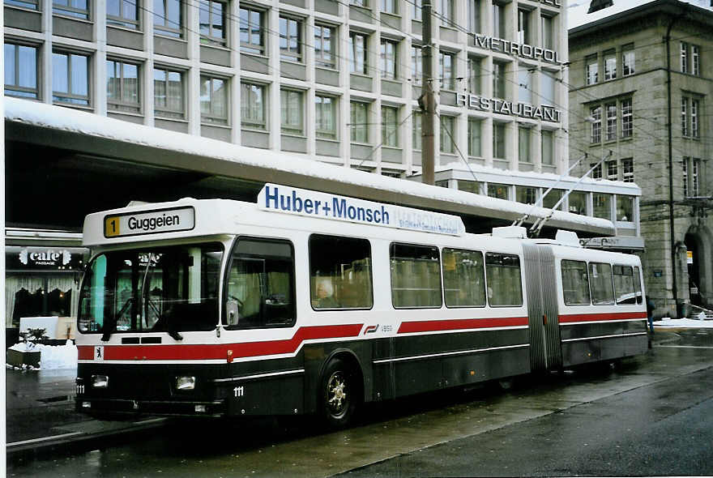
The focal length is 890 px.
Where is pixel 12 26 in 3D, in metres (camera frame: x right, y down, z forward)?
(-9.47, -5.86, 24.41)

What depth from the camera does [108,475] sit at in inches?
335

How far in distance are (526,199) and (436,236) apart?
29.7 m

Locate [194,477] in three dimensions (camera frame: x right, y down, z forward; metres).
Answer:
(-1.52, 2.24, 8.32)

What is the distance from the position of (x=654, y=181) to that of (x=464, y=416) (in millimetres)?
46068

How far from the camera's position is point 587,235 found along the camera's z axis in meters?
30.3

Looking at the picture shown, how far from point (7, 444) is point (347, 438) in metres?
3.98

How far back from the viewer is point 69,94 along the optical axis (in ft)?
94.9

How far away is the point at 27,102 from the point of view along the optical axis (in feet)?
38.9

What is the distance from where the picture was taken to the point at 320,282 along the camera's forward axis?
10969mm

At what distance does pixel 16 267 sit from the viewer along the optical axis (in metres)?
27.5

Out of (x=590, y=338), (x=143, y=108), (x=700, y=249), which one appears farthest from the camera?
(x=700, y=249)

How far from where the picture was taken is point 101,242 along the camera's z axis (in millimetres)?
10383

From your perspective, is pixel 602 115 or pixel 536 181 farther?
pixel 602 115

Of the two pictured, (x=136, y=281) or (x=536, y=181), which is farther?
(x=536, y=181)

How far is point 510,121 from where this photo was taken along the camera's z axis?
4491cm

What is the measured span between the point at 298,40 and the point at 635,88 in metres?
27.2

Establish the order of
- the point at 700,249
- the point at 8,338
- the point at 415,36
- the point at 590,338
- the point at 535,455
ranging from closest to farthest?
the point at 535,455 < the point at 590,338 < the point at 8,338 < the point at 415,36 < the point at 700,249

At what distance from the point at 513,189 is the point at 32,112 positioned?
1271 inches

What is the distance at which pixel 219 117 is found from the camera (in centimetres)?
3466

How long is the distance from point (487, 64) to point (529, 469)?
34.1m

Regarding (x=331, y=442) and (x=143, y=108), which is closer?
(x=331, y=442)

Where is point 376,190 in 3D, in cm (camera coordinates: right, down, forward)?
(41, -99, 1823)
